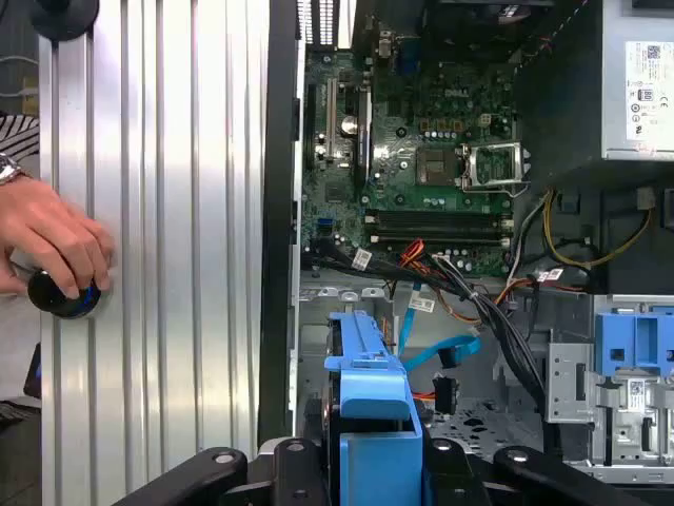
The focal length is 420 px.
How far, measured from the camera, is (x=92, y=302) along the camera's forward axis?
444mm

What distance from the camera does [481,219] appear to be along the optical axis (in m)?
0.452

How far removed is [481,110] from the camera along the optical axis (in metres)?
0.462

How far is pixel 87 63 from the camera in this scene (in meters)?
0.475

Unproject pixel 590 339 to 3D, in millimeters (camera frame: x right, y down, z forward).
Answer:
(197, 63, 318)

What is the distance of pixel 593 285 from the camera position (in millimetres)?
427

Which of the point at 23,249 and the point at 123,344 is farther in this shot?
the point at 123,344

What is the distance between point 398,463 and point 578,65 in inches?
15.14

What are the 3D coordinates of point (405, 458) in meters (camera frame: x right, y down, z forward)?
(0.018, 0.050, 0.104)

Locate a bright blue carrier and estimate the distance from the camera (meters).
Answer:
(369, 385), 0.112 meters

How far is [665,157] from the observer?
324 mm

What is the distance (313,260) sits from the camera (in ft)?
1.375

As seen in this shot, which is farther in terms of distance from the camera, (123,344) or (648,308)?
(123,344)

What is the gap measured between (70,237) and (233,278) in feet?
0.543

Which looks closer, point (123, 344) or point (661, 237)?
point (661, 237)

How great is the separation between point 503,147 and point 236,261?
0.317m

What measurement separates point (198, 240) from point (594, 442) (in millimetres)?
417

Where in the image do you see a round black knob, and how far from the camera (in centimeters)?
[66, 296], 41.4 centimeters

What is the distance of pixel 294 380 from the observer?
11.97 inches
